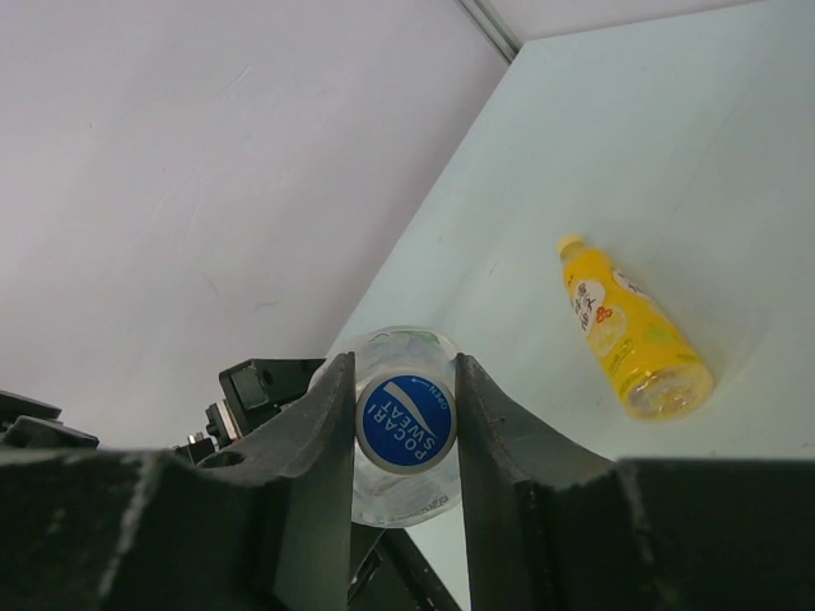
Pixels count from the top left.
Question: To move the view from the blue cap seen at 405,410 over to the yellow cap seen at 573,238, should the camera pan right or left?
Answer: Right

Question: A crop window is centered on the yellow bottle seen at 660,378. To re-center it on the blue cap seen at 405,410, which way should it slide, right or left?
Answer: Left

